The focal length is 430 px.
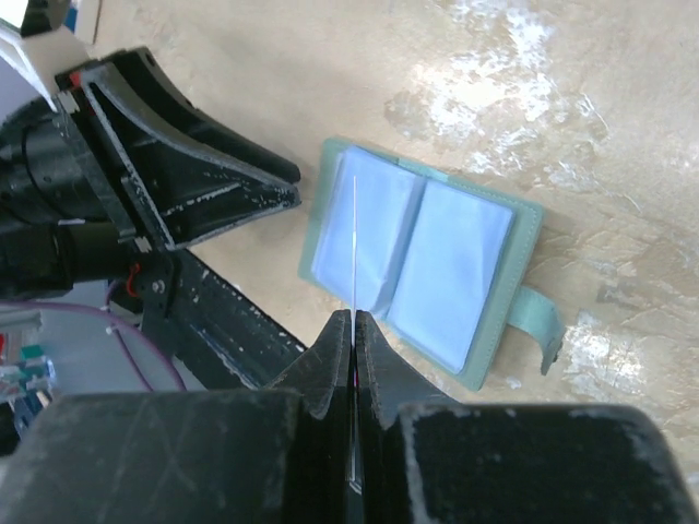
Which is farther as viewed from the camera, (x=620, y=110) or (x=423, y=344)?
(x=423, y=344)

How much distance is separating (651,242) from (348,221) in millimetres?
163

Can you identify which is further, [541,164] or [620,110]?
[541,164]

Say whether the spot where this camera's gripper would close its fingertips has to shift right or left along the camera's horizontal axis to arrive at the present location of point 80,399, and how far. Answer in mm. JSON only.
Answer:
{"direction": "left", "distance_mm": 21}

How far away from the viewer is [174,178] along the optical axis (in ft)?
0.777

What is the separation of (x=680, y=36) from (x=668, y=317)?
0.390 ft

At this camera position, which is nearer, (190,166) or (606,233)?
(606,233)

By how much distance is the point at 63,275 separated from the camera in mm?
393

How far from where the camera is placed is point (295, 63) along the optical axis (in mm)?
306

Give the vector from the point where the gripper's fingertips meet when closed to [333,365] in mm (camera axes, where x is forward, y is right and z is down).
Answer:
(-54, -4, 4)

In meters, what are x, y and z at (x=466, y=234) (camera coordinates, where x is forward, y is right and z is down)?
(0.218, 0.055, -0.018)

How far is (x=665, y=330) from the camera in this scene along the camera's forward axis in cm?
19.1

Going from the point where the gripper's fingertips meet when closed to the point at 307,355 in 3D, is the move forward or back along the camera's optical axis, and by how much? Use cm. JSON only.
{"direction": "back", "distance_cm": 4.7}

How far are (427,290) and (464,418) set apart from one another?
0.688ft

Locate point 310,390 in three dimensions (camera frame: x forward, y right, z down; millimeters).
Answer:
(81, -9, 23)

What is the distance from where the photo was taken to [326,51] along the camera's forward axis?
289 mm

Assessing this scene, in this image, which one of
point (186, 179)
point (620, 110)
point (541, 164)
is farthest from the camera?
point (186, 179)

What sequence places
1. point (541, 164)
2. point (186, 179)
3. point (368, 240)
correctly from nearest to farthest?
point (541, 164) < point (186, 179) < point (368, 240)

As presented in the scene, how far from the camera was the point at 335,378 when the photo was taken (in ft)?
0.290

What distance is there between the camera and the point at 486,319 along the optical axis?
0.213 meters

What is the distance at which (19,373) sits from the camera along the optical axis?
0.668 meters

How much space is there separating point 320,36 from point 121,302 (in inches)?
15.42

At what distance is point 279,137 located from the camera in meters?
0.325

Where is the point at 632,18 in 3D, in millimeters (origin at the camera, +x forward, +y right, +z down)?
(186, 120, -110)

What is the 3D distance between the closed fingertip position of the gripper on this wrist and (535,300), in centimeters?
10.3

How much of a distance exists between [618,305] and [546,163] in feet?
0.252

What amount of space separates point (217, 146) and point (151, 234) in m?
0.068
